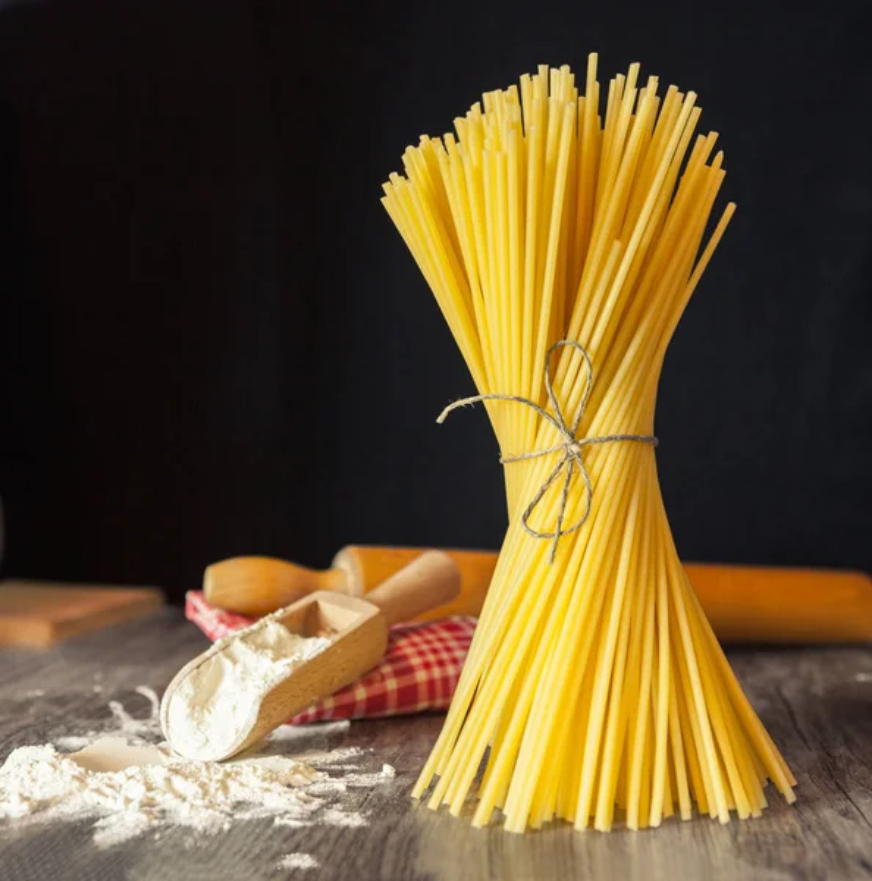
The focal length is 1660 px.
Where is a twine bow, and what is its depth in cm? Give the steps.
Position in the image: (565, 445)
Edge pixels: (548, 351), (554, 557)
Size in the image = sqrt((554 - 548)^2 + (557 - 351)^2) = 206 px
Actual size: about 6.5 cm
Distance = focal length * actual size / size in the image = 1660 * 6.5 / 206 = 52.4 cm
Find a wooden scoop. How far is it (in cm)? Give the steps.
Position in the image: (342, 651)
Edge pixels: (172, 745), (454, 563)
Size in the image = sqrt((454 - 172)^2 + (745 - 563)^2) = 336 px
Actual size: about 13.1 cm
Distance = focal length * actual size / size in the image = 1660 * 13.1 / 336 = 64.7 cm
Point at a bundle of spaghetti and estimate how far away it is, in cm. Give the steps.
Position in the image: (612, 579)
Edge pixels: (548, 68), (607, 825)
Size in the image = sqrt((607 - 548)^2 + (825 - 68)^2) = 759 px
Actual size: about 24.3 cm
Distance = focal length * actual size / size in the image = 1660 * 24.3 / 759 = 53.1 cm
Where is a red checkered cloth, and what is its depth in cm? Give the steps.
Position in the image: (391, 682)
Edge pixels: (185, 614), (455, 679)
Size in the image = sqrt((455 - 185)^2 + (679 - 614)^2) = 278 px
Actual size: about 11.2 cm
Distance = focal length * actual size / size in the image = 1660 * 11.2 / 278 = 66.9 cm
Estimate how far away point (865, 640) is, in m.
0.864
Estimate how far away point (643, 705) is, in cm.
52.4
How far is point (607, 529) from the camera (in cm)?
52.9
